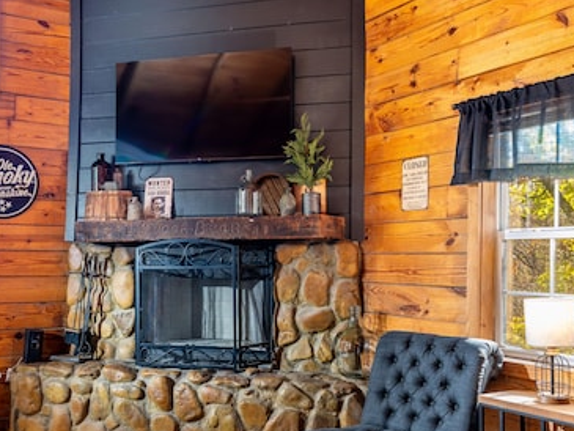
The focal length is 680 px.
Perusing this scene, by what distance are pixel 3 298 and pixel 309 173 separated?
7.24 ft

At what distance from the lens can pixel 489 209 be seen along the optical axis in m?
3.45

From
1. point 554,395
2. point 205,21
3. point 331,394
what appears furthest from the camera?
point 205,21

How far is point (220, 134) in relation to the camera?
167 inches

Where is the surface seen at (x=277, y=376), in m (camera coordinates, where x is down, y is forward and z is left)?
(0.91, 3.82, 0.06)

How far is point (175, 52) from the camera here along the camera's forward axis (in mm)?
4442

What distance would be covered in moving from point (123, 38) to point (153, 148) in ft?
2.72

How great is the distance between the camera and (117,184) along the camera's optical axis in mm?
4317

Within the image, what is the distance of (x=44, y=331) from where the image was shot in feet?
14.2

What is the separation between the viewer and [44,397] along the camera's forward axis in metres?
4.07

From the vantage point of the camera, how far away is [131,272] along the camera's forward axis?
427 cm

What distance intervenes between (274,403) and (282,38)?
221 cm

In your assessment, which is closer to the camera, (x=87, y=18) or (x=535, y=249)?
(x=535, y=249)

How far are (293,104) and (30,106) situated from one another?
5.98 feet

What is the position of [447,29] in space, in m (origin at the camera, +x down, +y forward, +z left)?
(-0.96, 3.69, -0.82)

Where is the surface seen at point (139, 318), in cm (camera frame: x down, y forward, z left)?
(65, 415, 93)

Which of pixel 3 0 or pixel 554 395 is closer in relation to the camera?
pixel 554 395

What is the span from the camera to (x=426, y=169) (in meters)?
3.73

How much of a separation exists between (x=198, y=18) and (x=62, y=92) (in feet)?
3.63

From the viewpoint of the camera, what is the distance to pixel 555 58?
3.13m

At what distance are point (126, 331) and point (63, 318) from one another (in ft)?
2.09

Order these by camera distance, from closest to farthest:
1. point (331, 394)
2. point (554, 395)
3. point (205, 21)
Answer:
point (554, 395)
point (331, 394)
point (205, 21)
